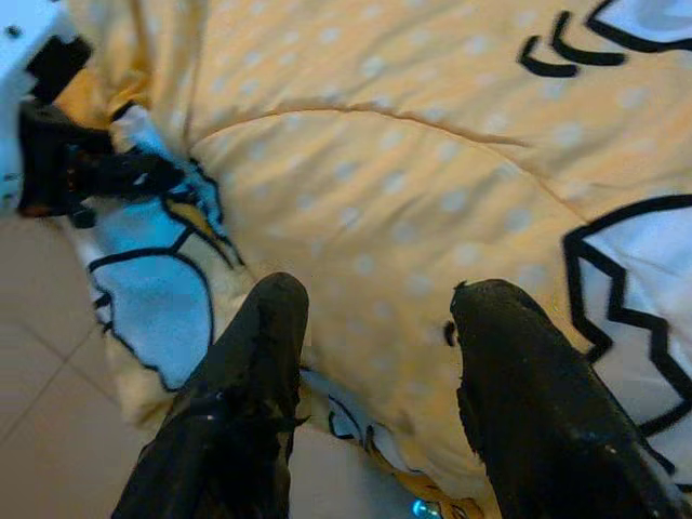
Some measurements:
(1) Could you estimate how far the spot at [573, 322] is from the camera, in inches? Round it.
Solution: 7 in
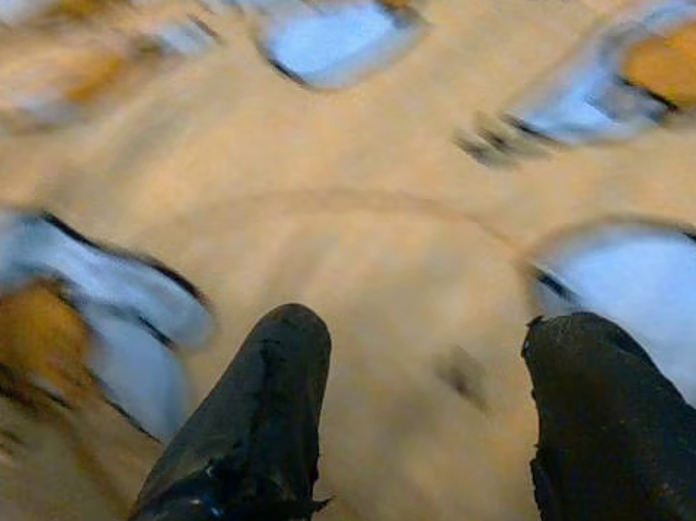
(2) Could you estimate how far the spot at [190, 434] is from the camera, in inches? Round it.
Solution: 3 in
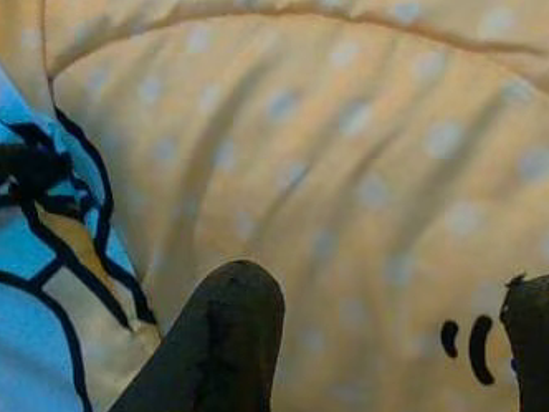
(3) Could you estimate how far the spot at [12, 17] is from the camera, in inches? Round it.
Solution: 11 in
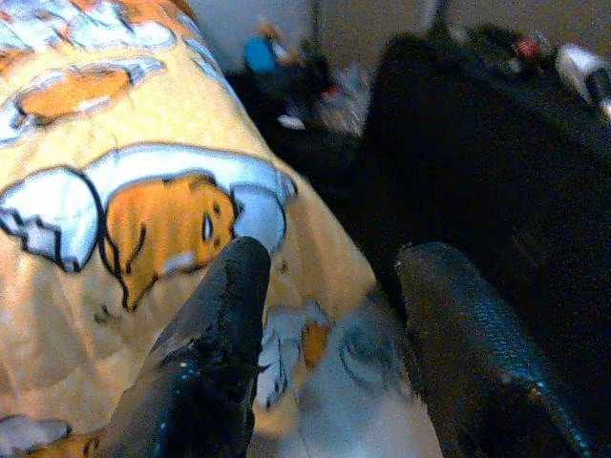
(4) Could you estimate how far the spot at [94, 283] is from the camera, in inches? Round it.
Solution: 16 in
